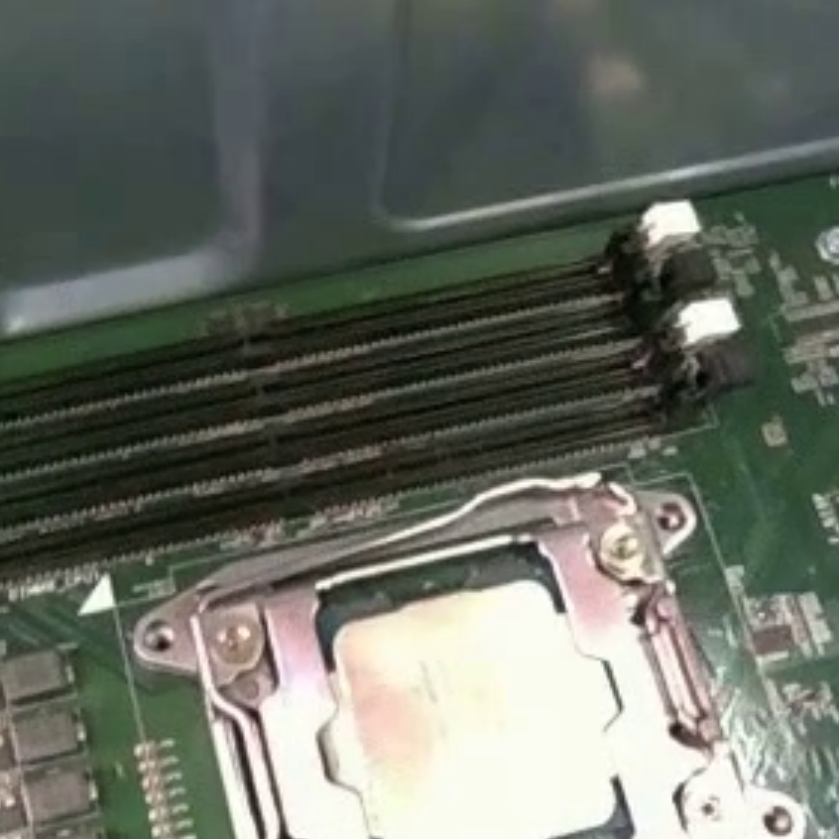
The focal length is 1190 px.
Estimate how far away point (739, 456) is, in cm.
21.8
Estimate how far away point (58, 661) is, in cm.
19.8
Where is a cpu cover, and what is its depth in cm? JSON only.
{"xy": [257, 730], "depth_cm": 19.6}
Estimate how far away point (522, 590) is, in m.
0.20
